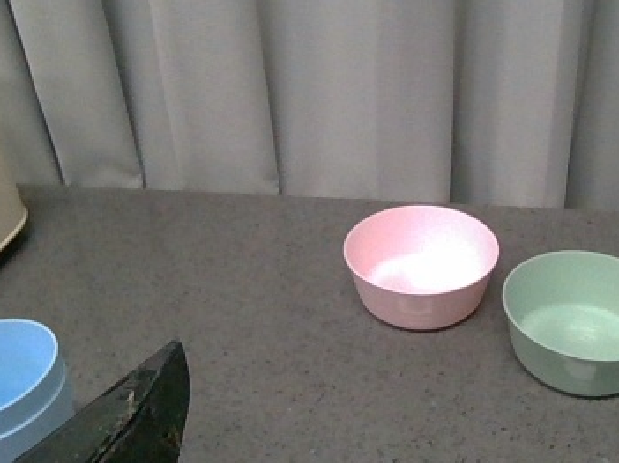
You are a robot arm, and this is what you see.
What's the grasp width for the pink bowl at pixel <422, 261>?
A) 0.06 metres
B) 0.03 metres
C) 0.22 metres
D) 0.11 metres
D
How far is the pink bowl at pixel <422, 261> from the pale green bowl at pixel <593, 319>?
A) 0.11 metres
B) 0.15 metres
B
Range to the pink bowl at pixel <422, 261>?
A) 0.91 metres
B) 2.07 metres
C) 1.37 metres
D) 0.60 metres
D
